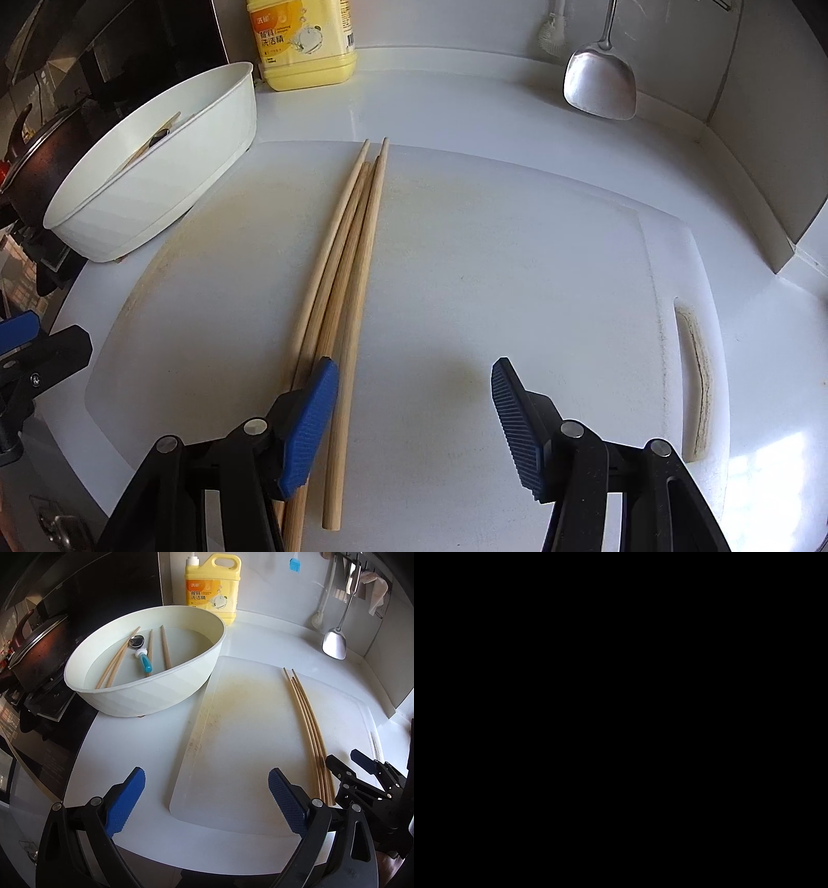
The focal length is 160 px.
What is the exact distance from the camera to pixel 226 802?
147mm

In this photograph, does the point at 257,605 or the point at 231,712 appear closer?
the point at 231,712

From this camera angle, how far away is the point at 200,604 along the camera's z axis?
321 mm

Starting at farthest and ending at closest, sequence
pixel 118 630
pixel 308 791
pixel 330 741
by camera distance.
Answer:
pixel 118 630, pixel 330 741, pixel 308 791

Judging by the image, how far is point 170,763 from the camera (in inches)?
6.94

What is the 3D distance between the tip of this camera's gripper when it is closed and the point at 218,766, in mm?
41

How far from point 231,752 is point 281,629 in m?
0.443

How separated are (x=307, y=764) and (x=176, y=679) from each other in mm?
187

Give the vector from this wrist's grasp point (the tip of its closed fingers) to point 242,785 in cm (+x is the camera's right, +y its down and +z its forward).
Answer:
(3.8, 3.1, 2.5)

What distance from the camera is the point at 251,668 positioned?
0.259m

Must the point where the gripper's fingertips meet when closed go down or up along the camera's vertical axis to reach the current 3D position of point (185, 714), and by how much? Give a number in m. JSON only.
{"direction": "up", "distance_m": 0.048}

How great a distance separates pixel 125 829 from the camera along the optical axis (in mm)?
132

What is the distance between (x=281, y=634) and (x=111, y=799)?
51.3 cm

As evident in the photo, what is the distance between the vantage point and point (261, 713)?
206 mm

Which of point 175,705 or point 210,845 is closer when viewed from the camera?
point 210,845

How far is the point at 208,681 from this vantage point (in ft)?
0.785

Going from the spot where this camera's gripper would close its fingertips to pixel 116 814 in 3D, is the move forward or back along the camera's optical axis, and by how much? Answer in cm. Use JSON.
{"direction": "back", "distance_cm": 6.8}

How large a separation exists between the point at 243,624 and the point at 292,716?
334 mm

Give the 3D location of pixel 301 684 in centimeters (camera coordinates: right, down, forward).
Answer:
(16.3, -6.8, 23.2)

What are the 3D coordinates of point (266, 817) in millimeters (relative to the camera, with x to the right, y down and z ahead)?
(62, 97, 137)

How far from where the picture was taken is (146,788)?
160 mm

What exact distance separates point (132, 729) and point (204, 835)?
160 mm

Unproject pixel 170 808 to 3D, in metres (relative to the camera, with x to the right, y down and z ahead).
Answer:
(-0.038, 0.087, 0.145)

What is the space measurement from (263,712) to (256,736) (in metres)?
0.041

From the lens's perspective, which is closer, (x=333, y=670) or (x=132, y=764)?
(x=132, y=764)

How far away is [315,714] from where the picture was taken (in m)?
0.208

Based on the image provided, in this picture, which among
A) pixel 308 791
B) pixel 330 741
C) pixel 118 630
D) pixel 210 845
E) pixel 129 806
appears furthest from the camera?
pixel 118 630
